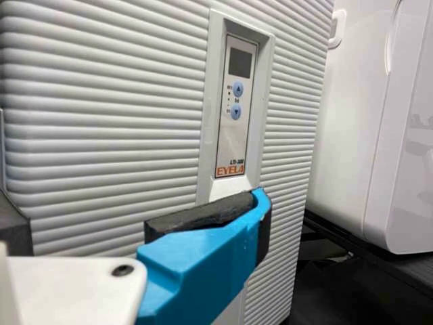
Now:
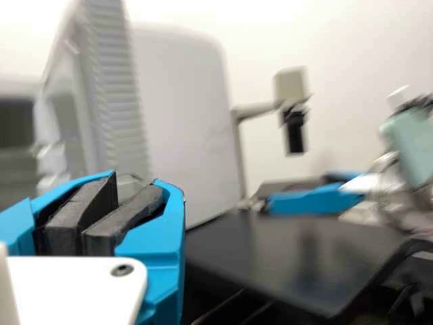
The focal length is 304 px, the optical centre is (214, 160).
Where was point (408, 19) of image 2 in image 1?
out of view
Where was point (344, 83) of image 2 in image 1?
out of view
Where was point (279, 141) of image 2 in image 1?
out of view
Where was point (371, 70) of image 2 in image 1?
out of view
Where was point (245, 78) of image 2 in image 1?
out of view
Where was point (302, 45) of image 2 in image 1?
out of view
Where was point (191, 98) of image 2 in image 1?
out of view
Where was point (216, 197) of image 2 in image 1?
out of view
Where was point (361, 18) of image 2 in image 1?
out of view
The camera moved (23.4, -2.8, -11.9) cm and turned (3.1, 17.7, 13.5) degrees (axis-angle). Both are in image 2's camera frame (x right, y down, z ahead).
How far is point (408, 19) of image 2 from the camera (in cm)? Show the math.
In image 1: out of view, so can't triangulate
Estimated depth ≈ 75.2 cm
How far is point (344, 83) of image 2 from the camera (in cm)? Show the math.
In image 1: out of view, so can't triangulate
Estimated depth ≈ 85.5 cm
